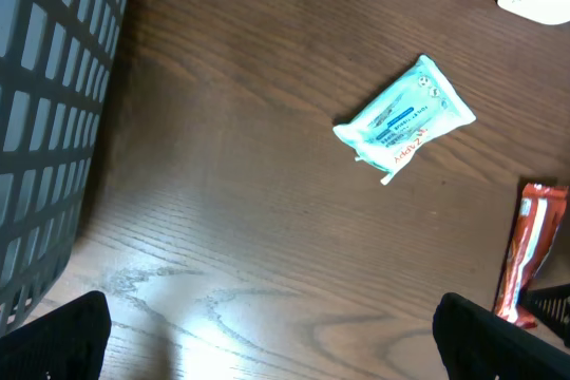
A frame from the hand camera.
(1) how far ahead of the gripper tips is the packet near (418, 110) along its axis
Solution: 26.9 cm.
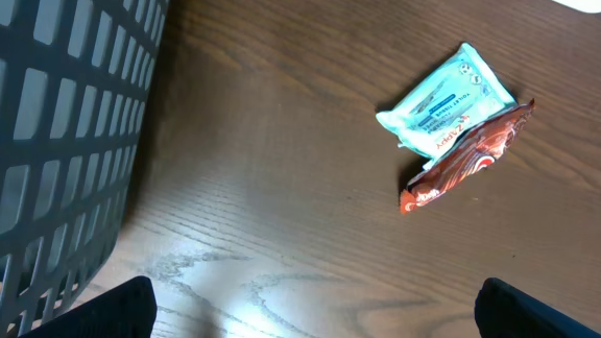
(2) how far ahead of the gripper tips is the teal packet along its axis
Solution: 26.9 cm.
